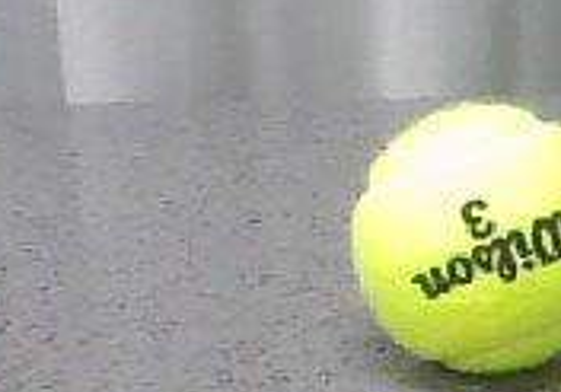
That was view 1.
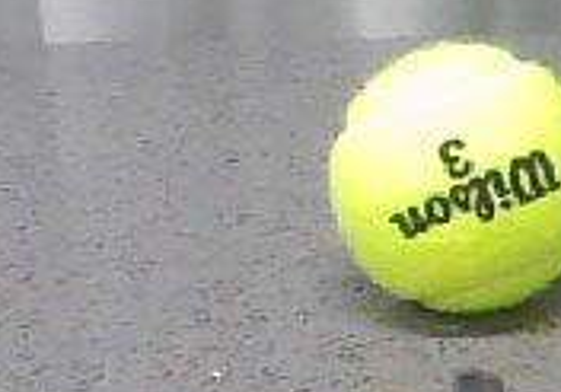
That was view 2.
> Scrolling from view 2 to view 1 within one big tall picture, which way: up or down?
Up.
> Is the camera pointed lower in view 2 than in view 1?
Yes.
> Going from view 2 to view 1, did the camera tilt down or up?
Up.
